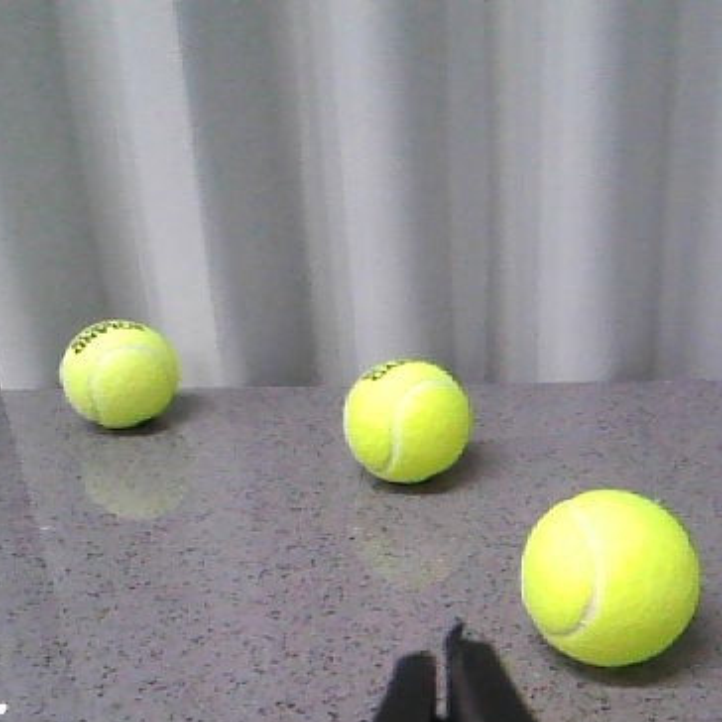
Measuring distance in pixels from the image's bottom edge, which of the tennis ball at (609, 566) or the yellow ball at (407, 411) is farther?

the yellow ball

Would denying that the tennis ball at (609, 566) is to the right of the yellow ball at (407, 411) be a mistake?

yes

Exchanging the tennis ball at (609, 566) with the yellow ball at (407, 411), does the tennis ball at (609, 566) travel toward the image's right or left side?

left

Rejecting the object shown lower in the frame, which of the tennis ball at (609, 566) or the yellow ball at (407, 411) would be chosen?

the yellow ball

